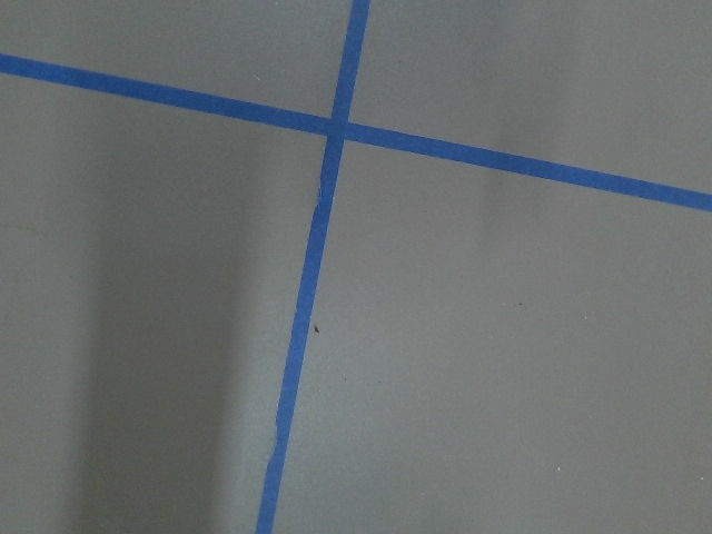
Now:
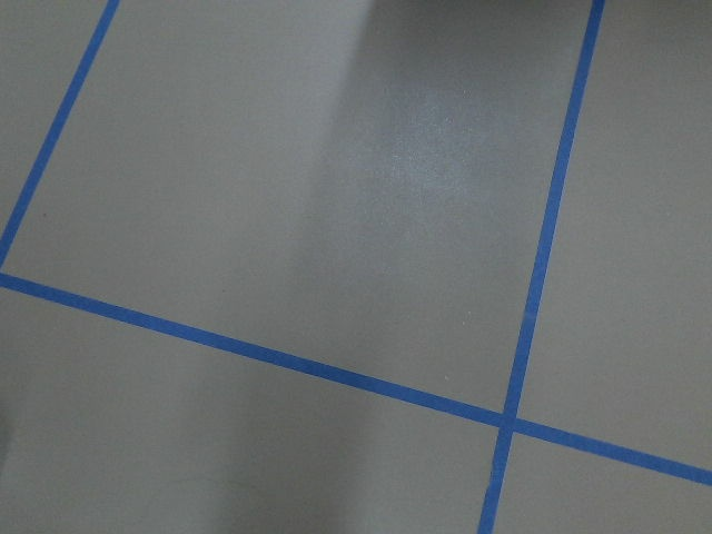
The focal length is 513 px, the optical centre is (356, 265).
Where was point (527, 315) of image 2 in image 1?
out of view
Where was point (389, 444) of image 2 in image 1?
[194, 166]
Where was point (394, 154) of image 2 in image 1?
out of view
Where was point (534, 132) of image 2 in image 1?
out of view
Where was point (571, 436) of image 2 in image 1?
[415, 140]
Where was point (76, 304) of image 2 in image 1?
out of view
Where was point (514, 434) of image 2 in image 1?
[345, 142]
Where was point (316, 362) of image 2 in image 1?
[88, 71]
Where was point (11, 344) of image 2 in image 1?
out of view
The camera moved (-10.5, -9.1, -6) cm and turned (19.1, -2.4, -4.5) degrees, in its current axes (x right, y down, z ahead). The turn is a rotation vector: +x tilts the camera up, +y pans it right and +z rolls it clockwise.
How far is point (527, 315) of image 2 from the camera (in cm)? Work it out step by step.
Match in image 1: out of view, so can't triangulate
Estimated depth ≈ 38.6 cm
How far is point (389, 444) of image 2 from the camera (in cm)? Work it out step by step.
Match in image 1: (194, 166)
Lens distortion: small
Without the rotation = (194, 166) rotated by (-19.1, 2.4, 4.5) degrees = (221, 327)
Parallax in x = 221 − 389 = -168 px
Pixels from centre = 221 − 356 = -135 px
Depth = (focal length × move right − pixels from centre × move ahead) ÷ parallax = (513 × (-10.5) − (-135) × (-6)) ÷ (-168) = (-5386.5 − 810) ÷ (-168) = -6196.5 ÷ (-168) = 36.9 cm
